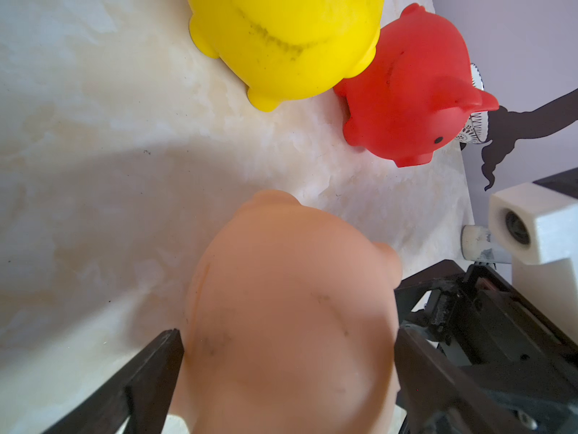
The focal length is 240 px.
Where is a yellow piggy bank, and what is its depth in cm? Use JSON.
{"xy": [291, 46], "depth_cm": 12.0}
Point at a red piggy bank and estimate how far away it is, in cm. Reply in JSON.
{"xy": [412, 98], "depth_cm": 18.9}
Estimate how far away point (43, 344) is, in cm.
10.7
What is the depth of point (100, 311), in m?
0.120
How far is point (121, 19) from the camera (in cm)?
13.3
